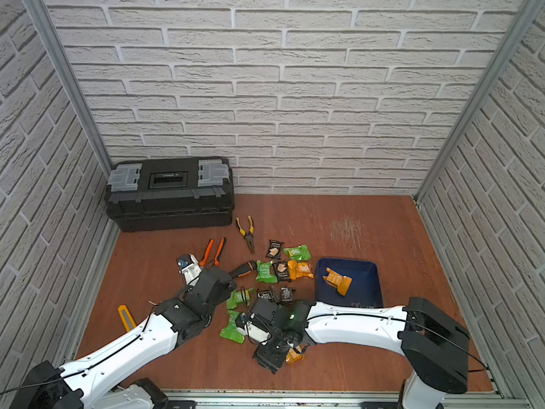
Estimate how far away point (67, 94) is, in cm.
91.6
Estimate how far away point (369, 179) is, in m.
1.230
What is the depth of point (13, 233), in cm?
71.1
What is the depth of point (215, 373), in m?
0.821
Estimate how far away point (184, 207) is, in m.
1.027
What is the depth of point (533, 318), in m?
0.761
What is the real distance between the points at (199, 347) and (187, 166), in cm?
58.1
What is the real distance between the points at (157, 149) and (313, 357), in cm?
84.9
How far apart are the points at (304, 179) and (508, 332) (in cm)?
78.3
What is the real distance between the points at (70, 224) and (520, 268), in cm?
123.9
